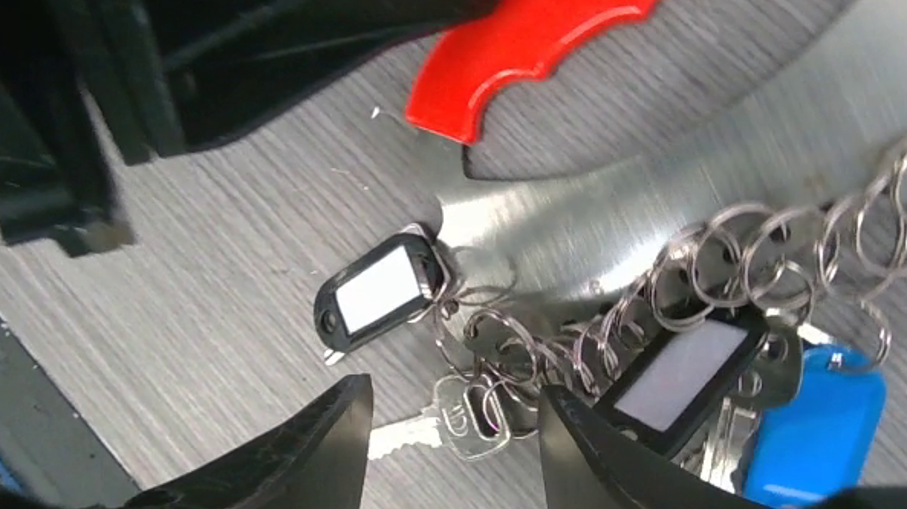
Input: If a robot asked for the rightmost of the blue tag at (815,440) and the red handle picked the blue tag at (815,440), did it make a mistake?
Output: no
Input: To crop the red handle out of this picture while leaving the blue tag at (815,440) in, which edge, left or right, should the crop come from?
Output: left
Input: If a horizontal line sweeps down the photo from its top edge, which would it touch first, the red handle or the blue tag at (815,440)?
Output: the red handle
